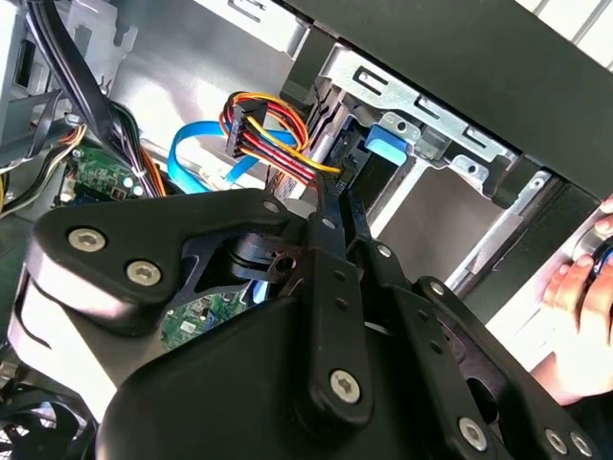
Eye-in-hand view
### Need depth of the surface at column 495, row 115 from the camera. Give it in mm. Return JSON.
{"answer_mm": 131}

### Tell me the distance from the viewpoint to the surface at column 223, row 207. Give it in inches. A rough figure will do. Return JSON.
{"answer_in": 4}

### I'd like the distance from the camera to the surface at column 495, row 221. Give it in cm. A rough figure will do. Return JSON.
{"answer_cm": 16}

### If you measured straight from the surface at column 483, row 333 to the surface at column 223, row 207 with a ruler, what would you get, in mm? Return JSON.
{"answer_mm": 82}

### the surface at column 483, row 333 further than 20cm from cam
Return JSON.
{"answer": false}

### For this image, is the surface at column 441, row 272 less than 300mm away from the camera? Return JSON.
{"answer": true}

